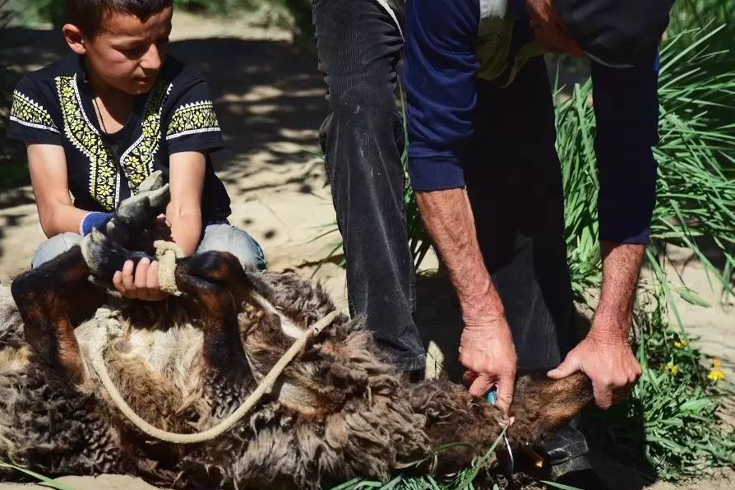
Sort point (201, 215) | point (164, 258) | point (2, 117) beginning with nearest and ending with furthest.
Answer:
point (164, 258) < point (201, 215) < point (2, 117)

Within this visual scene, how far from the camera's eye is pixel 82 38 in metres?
2.99

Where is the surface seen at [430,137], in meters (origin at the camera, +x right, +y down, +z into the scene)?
(0.14, -0.25, 2.54)

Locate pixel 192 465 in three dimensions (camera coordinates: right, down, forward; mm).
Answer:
(-443, 559, 2792)

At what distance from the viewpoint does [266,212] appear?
14.5 feet

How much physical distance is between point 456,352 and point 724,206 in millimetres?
1129

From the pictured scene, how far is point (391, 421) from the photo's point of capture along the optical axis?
2.71 m

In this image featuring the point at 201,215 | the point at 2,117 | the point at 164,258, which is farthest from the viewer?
the point at 2,117

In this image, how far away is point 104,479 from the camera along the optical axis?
2.78 metres

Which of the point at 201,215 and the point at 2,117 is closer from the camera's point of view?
the point at 201,215

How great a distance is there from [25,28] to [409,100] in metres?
5.11

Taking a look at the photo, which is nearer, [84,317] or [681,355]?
[84,317]

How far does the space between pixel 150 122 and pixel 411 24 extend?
919mm

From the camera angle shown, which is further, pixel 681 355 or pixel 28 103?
pixel 681 355

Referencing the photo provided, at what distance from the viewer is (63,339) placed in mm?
2703

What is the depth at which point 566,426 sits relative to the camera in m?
3.02

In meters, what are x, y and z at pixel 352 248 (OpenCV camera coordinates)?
(-0.04, 0.01, 2.86)

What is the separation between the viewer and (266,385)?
265cm

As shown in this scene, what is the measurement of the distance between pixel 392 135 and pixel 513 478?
961mm

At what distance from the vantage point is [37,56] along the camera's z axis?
19.9ft

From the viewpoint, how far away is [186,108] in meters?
3.10

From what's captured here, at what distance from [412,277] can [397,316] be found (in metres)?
0.12

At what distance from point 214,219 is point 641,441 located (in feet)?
5.09
